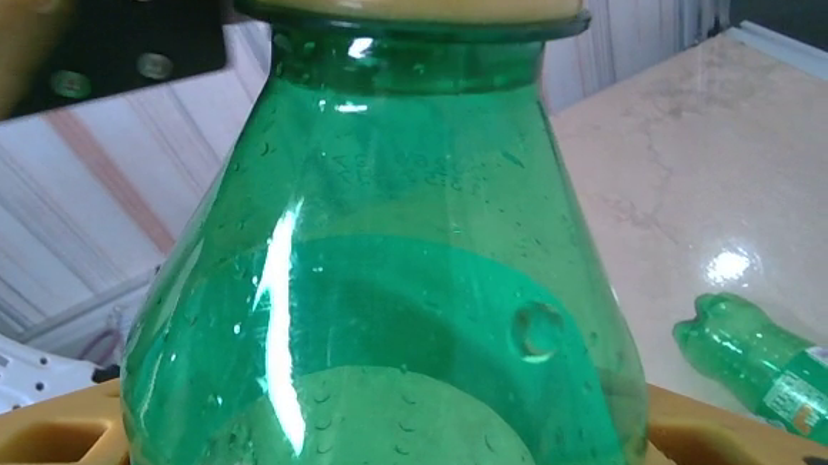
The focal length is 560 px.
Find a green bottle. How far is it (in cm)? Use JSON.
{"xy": [775, 371], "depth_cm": 34.9}
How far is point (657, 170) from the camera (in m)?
0.574
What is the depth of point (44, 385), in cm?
38.6
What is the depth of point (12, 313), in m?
0.708
